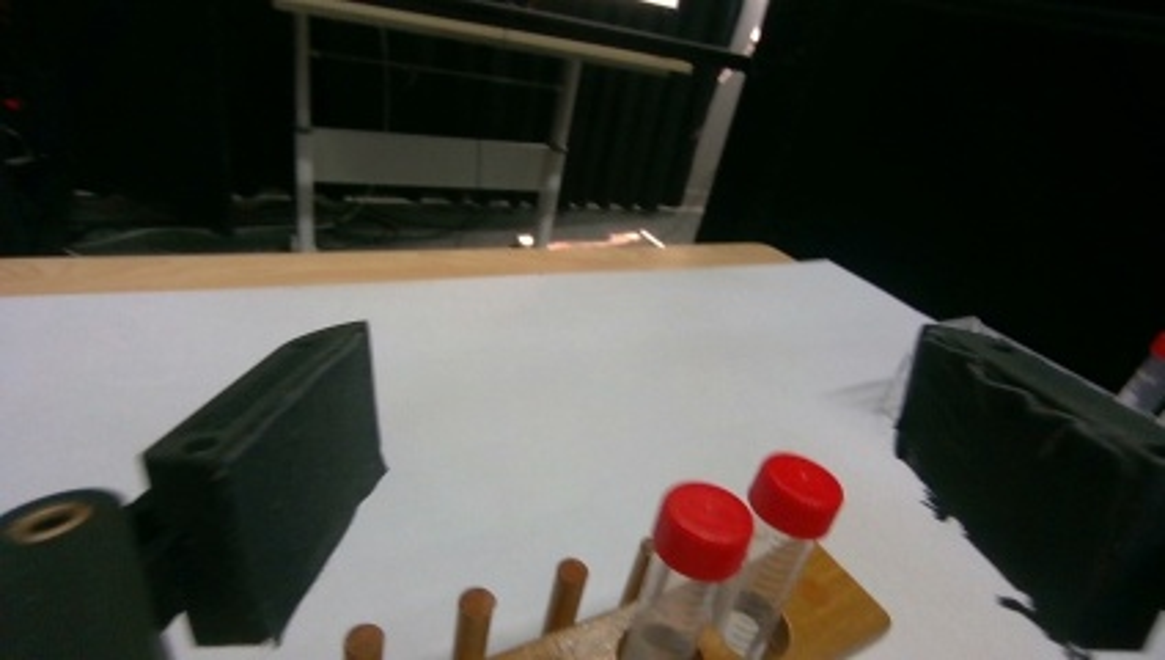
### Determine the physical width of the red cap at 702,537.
0.019 m

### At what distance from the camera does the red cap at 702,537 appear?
0.125 m

